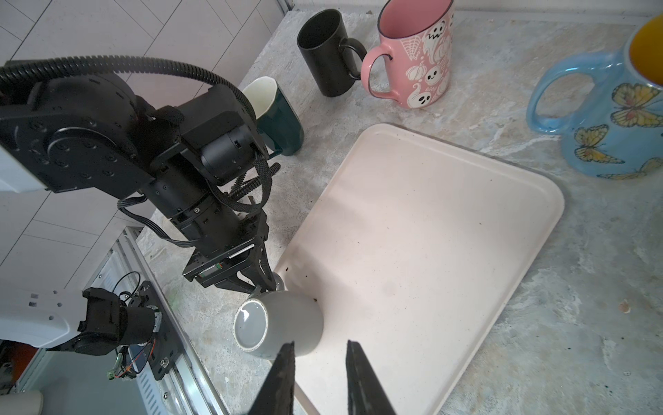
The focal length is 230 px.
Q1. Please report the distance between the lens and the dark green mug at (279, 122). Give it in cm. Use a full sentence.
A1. The dark green mug at (279, 122) is at a depth of 38.9 centimetres.

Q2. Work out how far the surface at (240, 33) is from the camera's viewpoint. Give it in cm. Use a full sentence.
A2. The surface at (240, 33) appears at a camera distance of 63.6 centimetres.

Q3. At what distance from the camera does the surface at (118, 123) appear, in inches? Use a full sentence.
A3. The distance between the lens and the surface at (118, 123) is 6.7 inches.

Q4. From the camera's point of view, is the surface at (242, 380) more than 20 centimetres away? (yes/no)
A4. Yes

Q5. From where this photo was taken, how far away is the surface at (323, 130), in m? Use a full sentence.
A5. The z-distance from the camera to the surface at (323, 130) is 0.453 metres.

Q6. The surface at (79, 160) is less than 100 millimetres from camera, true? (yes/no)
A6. No

